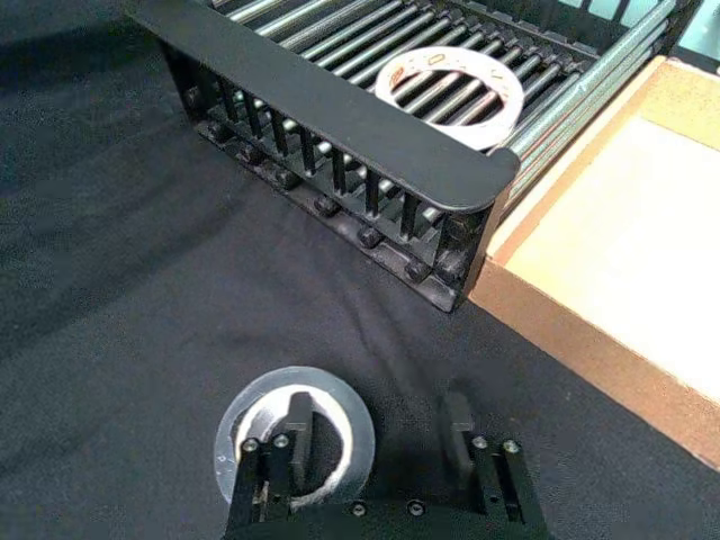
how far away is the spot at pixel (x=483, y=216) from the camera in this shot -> approximately 15.9 cm
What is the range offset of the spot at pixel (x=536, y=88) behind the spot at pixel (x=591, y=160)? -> approximately 4.1 cm
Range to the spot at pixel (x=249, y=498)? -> approximately 14.1 cm
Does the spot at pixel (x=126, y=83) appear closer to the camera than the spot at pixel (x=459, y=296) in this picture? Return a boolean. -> false
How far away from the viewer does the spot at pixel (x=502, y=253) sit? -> approximately 20.4 cm
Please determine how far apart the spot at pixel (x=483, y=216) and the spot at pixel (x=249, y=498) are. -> approximately 12.4 cm
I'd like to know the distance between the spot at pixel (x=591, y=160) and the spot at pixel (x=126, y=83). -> approximately 32.7 cm
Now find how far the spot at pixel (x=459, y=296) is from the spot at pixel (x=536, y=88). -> approximately 18.3 cm
